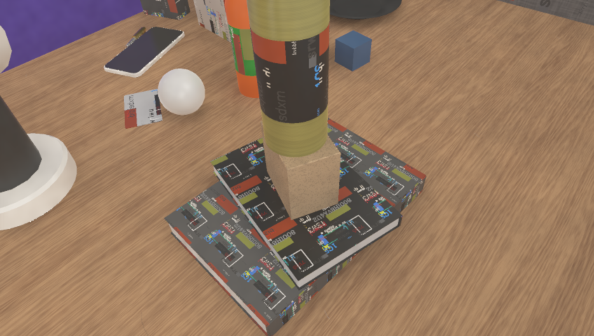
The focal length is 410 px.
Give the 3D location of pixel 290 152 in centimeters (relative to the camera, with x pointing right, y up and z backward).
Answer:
(-0.6, 1.4, -36.6)

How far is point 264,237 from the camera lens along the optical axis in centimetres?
41.4

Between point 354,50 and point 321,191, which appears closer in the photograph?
point 321,191

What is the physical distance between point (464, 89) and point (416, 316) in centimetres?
38.5

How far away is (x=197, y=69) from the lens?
70.0 cm

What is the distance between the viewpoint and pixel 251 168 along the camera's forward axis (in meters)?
0.466

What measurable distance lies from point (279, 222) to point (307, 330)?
0.105 meters

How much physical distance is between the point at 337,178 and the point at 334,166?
0.058ft

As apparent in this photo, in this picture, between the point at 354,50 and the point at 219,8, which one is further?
the point at 219,8

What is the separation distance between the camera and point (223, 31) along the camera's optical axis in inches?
29.79

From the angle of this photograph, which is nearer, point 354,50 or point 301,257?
point 301,257

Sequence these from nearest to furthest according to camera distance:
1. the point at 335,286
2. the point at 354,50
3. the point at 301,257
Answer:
the point at 301,257 < the point at 335,286 < the point at 354,50

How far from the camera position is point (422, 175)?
1.553 ft

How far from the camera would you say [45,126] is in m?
0.609

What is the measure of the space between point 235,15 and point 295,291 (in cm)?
36.6

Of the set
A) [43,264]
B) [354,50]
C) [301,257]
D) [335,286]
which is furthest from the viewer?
[354,50]

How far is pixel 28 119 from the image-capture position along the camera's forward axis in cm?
62.3

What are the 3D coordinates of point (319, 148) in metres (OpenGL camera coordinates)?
(0.021, 0.018, -0.374)

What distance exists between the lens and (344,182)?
1.463ft

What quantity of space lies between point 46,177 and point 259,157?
256 mm

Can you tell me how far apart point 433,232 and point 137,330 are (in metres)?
0.322

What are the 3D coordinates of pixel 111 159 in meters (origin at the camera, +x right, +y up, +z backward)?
(-0.252, 0.011, -0.554)

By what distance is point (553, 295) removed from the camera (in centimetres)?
39.7
